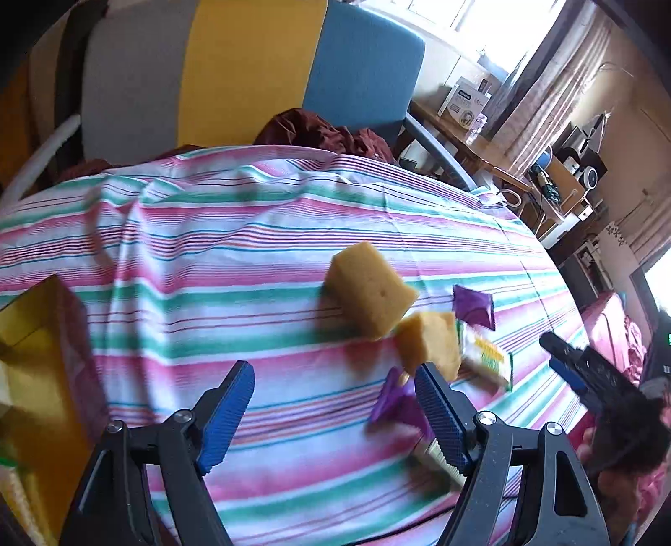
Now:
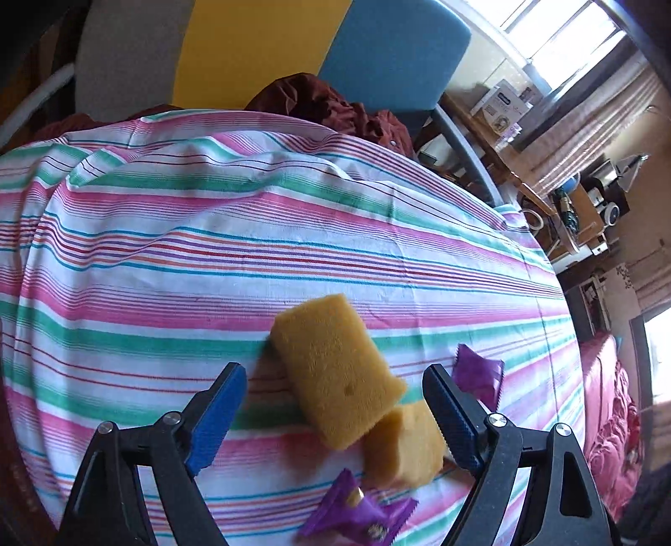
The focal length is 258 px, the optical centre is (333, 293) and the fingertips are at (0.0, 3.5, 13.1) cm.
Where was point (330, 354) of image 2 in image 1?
[367, 274]
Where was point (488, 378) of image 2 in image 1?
[481, 302]
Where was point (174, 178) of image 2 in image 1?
[234, 194]
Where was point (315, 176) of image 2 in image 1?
[331, 185]
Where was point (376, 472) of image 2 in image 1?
[413, 359]
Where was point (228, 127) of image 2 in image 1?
[254, 158]
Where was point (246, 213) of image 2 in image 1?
[291, 212]
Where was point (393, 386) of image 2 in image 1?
[411, 293]
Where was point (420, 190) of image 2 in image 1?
[404, 186]
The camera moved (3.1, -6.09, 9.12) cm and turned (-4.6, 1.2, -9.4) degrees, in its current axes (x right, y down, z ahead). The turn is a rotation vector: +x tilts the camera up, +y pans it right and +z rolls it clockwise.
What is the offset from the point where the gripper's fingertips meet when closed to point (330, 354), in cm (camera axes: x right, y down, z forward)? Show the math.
Match in image 1: (367, 274)
Lens distortion: small
With the camera's turn undone = (367, 274) rotated by (4.6, -1.2, 9.4) degrees = (366, 259)
Parallax in y = 259 - 354 = -95 px
Pixels from centre = 259 - 293 = -34 px
Depth = (focal length · move down - pixels from centre · move ahead) / parallax = (258 · (-6.09) - (-34) · 9.12) / (-95) = (-1571.22 - (-310.08)) / (-95) = -1261.14 / (-95) = 13.3 cm
Right of the camera = (x - centre x) · depth / focal length = (330 - 333) · 13.3 / 258 = -0.2 cm
Down from the camera = (y - centre y) · depth / focal length = (354 - 293) · 13.3 / 258 = 3.1 cm
From the fingertips = (right, down, depth) - fingertips = (-0.2, 3.1, 13.3) - (0.0, 3.5, 13.1) = (-0.2, -0.4, 0.2) cm
Would the fingertips close on that exact spot? yes
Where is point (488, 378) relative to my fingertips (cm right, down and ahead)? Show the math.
Match in image 1: (481, 302)
Lens distortion: too large to triangulate
Depth by eye ≈ 20.0 cm
Right of the camera ≈ 14.4 cm
Down from the camera ≈ 7.9 cm
From the fingertips = (right, down, depth) - fingertips = (14.4, 7.9, 20.0) - (0.0, 3.5, 13.1) = (14.4, 4.4, 6.9) cm
Would the fingertips close on that exact spot? no
